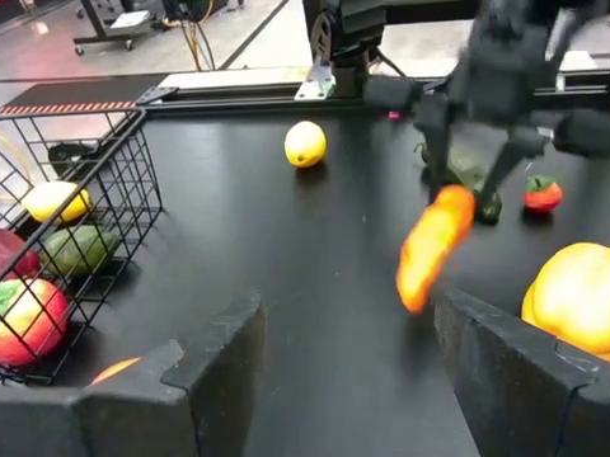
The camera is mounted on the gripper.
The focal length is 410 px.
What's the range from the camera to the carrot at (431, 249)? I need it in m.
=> 0.283 m
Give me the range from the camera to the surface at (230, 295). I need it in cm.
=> 39.5 cm
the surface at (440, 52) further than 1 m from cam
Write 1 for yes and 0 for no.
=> 1
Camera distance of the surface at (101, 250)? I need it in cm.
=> 42.7 cm
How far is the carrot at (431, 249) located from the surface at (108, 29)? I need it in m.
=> 4.503 m
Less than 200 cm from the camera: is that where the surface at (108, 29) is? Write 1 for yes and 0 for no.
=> 0
